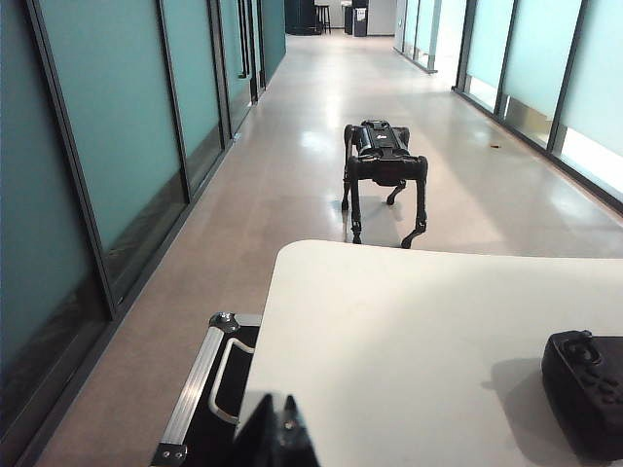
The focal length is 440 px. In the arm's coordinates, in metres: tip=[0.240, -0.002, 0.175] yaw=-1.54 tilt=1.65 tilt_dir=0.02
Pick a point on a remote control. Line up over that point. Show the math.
Remote control: at (589, 389)
Spot straight below the gripper: below the image
Gap right in the image ≈ 0.209 m
Gap up in the image ≈ 0.193 m
Image right, in the arm's axes = (cos(yaw), sin(yaw)) = (cos(-1.54), sin(-1.54)) = (0.031, -1.000)
Image up, in the arm's axes = (-sin(yaw), cos(yaw)) = (1.000, 0.031)
Move = gap right · image right + gap up · image up = 0.209 · (0.031, -1.000) + 0.193 · (1.000, 0.031) = (0.199, -0.203) m
Target = tip + move = (0.240, -0.002) + (0.199, -0.203) = (0.439, -0.205) m
Distance to move = √(0.199² + (-0.203)²) = 0.284 m
Lined up to begin with (within 0.02 m)? 0.284 ≥ 0.02, so no
